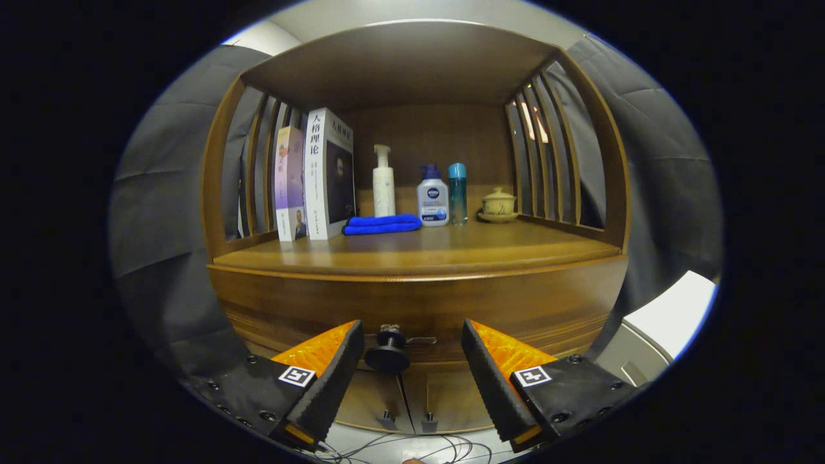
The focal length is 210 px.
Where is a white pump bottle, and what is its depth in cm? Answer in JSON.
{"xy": [383, 180], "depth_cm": 40.2}
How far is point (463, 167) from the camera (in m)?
0.40
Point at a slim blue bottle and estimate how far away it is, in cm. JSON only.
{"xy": [457, 192], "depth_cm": 40.6}
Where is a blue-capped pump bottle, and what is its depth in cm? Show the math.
Pixel: (432, 197)
Opposite edges: (417, 196), (448, 194)
Size in pixels = sqrt((448 - 417)^2 + (196 - 194)^2) = 31 px
Real size ≈ 6.1 cm
Distance = focal length * real size / size in pixels = 210 * 6.1 / 31 = 41.3 cm
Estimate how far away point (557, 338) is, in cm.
18.3
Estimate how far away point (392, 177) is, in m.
0.41
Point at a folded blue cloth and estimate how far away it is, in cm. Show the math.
Pixel: (381, 224)
Opposite edges: (344, 226), (422, 222)
Size in pixels = sqrt((422 - 344)^2 + (226 - 222)^2) = 78 px
Real size ≈ 13.6 cm
Distance = focal length * real size / size in pixels = 210 * 13.6 / 78 = 36.6 cm
